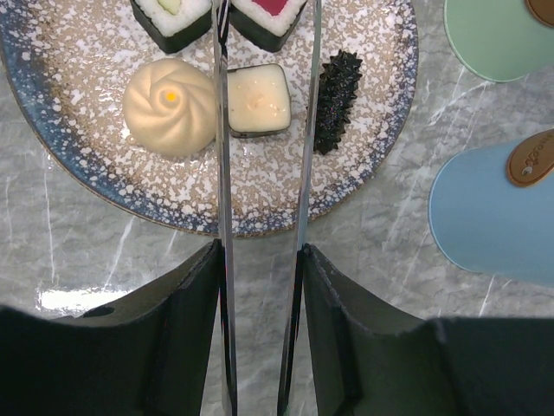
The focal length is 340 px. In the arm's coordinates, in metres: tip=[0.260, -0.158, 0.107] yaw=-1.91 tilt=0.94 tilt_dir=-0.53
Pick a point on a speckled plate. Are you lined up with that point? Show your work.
Speckled plate: at (72, 52)
Going straight down, the gripper lands at: (239, 240)
Gap right in the image ≈ -0.107 m
Gap up in the image ≈ 0.119 m
Image right, in the arm's axes = (cos(yaw), sin(yaw)) = (cos(-1.91), sin(-1.91)) = (-0.333, -0.943)
Image up, in the arm's axes = (-sin(yaw), cos(yaw)) = (0.943, -0.333)
Move = gap right × image right + gap up × image up = -0.107 × (-0.333, -0.943) + 0.119 × (0.943, -0.333) = (0.148, 0.061) m
Target = tip + move = (0.260, -0.158) + (0.148, 0.061) = (0.408, -0.097) m
Distance to move = √(0.148² + 0.061²) = 0.160 m
Lined up (within 0.02 m)? 0.160 ≥ 0.02, so no
